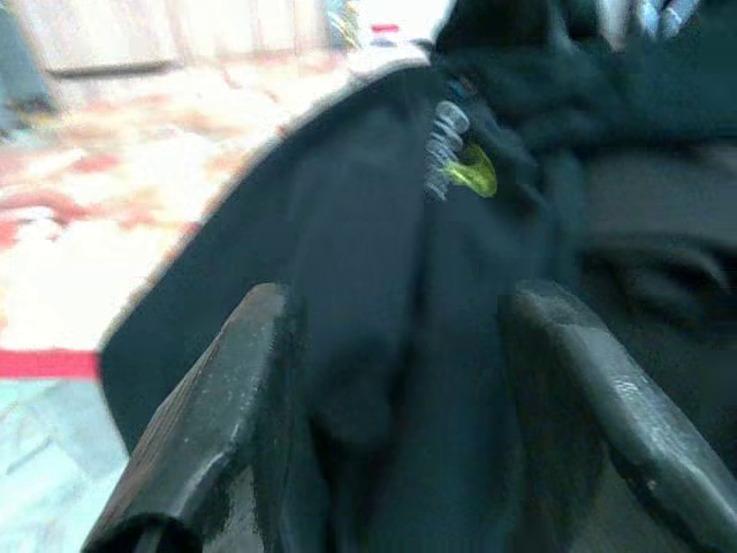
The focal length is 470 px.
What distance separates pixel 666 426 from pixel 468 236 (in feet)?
0.315

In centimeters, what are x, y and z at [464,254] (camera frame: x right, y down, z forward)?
(2.8, -0.6, 14.3)

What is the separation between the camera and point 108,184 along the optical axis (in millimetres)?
425

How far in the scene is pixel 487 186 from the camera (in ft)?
0.532

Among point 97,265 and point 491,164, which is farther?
point 97,265

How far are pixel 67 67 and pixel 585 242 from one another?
4.003 feet

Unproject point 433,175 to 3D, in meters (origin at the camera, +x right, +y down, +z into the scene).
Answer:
(0.021, -0.035, 0.167)

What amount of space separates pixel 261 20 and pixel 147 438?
108.3cm

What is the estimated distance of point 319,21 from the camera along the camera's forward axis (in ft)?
3.215

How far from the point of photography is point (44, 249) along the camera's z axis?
1.067ft

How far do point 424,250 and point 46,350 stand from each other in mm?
202

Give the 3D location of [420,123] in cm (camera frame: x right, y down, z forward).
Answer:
(1.9, -6.1, 19.0)

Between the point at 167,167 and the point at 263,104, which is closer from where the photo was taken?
the point at 167,167

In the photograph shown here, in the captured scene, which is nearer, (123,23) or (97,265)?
(97,265)

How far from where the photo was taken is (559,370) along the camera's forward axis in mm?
70

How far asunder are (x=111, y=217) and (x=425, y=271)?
1.035ft

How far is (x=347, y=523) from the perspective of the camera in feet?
0.391

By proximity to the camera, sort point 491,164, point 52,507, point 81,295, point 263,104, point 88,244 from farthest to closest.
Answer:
point 52,507, point 263,104, point 88,244, point 81,295, point 491,164

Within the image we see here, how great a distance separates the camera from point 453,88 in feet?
0.658

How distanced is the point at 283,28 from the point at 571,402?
1075mm

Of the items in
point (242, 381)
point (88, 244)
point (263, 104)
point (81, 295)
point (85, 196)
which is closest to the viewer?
point (242, 381)

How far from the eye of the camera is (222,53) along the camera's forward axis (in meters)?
0.993

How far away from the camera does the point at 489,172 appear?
16.6cm
